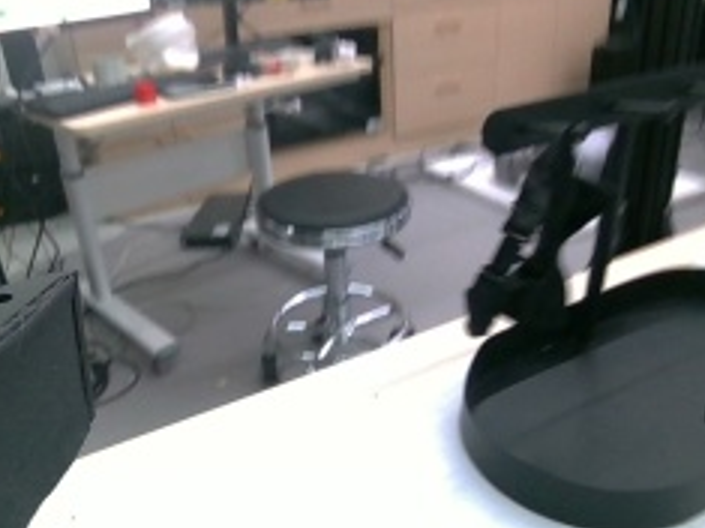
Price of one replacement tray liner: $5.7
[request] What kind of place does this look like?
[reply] An office or lab workspace
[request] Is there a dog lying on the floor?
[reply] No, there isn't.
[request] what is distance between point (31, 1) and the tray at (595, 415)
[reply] 147.7 centimeters
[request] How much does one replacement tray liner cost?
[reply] $5.7
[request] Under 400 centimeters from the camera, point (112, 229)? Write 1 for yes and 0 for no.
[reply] 1
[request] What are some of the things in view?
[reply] A round stool, desks, a black tray, drawers and cables
